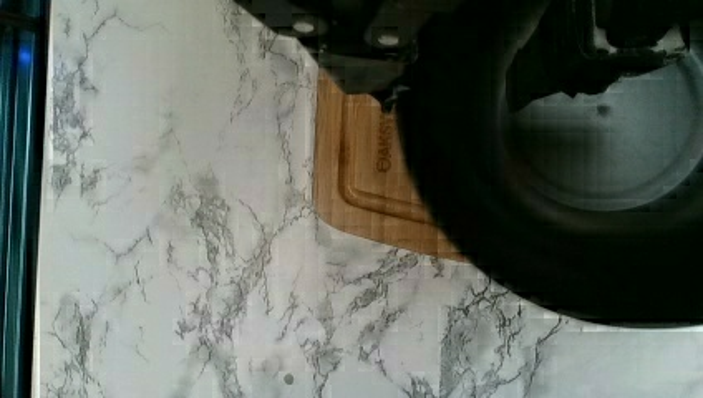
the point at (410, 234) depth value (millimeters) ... 264
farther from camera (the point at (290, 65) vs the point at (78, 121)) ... point at (78, 121)
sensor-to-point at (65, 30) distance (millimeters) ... 366
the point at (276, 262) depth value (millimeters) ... 309
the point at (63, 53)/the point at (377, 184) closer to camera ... point at (377, 184)
